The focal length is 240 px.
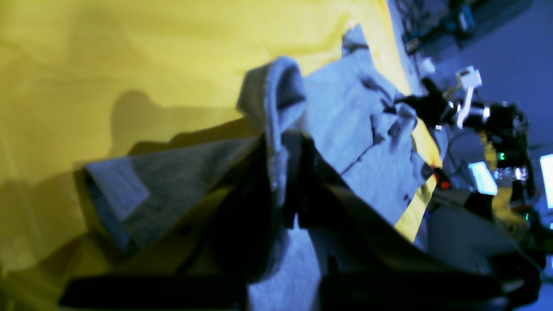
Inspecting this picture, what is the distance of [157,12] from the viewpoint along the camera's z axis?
181mm

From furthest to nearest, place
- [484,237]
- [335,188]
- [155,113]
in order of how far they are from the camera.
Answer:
1. [484,237]
2. [155,113]
3. [335,188]

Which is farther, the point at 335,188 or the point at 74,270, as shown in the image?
the point at 74,270

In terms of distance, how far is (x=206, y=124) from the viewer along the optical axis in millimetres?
191

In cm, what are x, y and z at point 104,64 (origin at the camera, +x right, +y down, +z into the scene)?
(-11.2, -5.9, 14.7)

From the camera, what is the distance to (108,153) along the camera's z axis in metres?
0.139

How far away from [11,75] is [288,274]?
0.222m

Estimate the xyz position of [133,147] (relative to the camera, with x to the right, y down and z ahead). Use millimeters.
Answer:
(-94, -7, 149)

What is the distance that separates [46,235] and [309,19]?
0.378 meters

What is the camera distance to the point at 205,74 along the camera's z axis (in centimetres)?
20.0

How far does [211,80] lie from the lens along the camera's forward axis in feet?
0.668

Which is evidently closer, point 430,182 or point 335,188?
point 335,188

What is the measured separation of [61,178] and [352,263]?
0.147m

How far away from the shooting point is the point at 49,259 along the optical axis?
0.112 m

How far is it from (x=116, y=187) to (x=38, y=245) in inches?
1.59

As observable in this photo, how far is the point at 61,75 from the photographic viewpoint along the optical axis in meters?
0.130

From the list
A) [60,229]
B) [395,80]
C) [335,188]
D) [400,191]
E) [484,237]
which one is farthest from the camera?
[484,237]

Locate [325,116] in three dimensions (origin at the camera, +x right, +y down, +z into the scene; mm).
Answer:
(60, -57, 318)

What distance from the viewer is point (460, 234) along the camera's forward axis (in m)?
1.357

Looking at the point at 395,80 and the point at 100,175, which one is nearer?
the point at 100,175

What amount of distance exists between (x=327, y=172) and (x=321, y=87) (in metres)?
0.269

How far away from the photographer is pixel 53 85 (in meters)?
0.127
